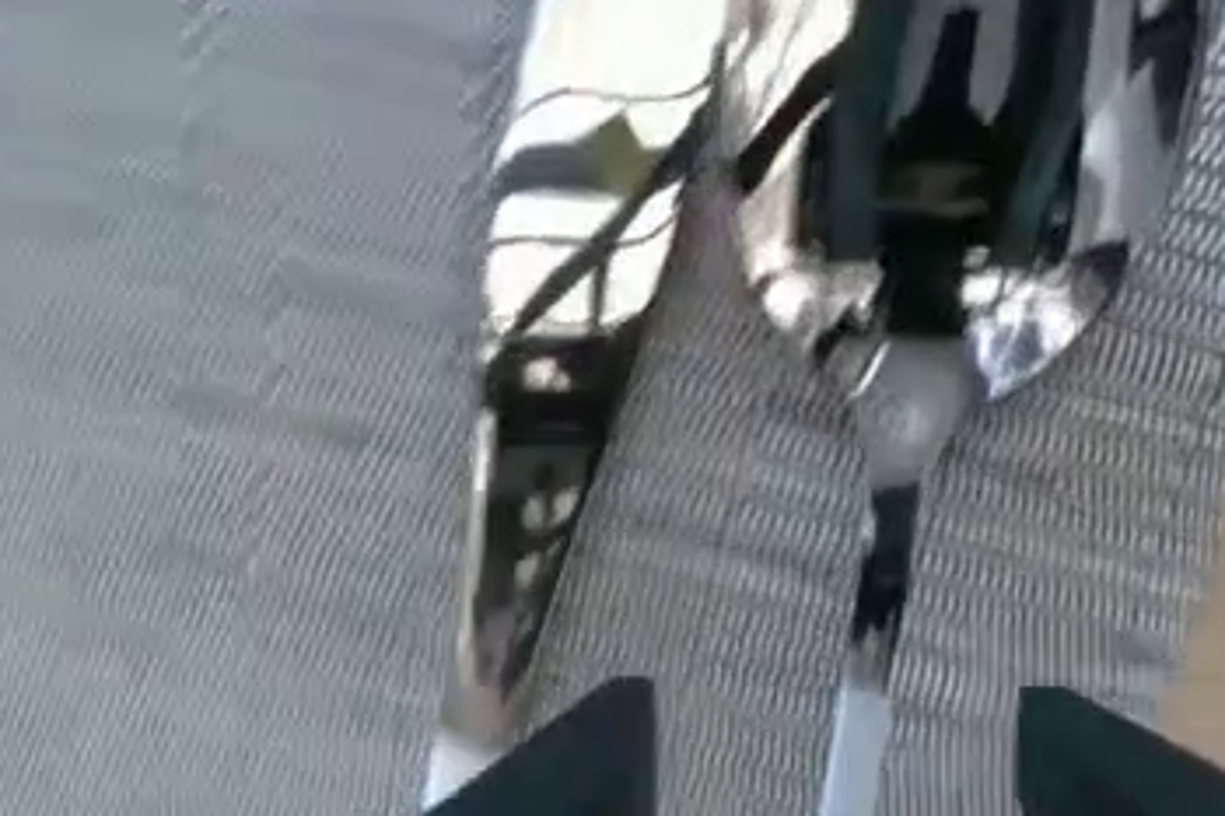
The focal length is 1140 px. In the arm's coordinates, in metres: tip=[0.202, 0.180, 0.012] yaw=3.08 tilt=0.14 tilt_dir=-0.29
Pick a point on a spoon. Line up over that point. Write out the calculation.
Spoon: pixel (932, 113)
Where the gripper would land: (859, 608)
Error right in the picture ≈ 0.006 m
Error up in the picture ≈ 0.055 m
Picture right, in the arm's axes = (cos(yaw), sin(yaw)) = (cos(3.08), sin(3.08)) = (-0.998, 0.062)
Picture up, in the arm's axes = (-sin(yaw), cos(yaw)) = (-0.062, -0.998)
Move = error right × picture right + error up × picture up = 0.006 × (-0.998, 0.062) + 0.055 × (-0.062, -0.998) = (-0.009, -0.055) m
Goal = tip + move = (0.202, 0.180) + (-0.009, -0.055) = (0.193, 0.125) m
Length of the move = √((-0.009)² + (-0.055)²) = 0.056 m
Lined up before the move (within 0.02 m)? 0.056 ≥ 0.02, so no
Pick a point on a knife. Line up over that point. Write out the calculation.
Knife: pixel (547, 362)
Where the gripper would land: (859, 608)
Error right in the picture ≈ -0.036 m
Error up in the picture ≈ 0.029 m
Picture right, in the arm's axes = (cos(yaw), sin(yaw)) = (cos(3.08), sin(3.08)) = (-0.998, 0.062)
Picture up, in the arm's axes = (-sin(yaw), cos(yaw)) = (-0.062, -0.998)
Move = error right × picture right + error up × picture up = -0.036 × (-0.998, 0.062) + 0.029 × (-0.062, -0.998) = (0.034, -0.031) m
Goal = tip + move = (0.202, 0.180) + (0.034, -0.031) = (0.236, 0.149) m
Length of the move = √(0.034² + (-0.031)²) = 0.046 m
Lined up before the move (within 0.02 m)? 0.046 ≥ 0.02, so no
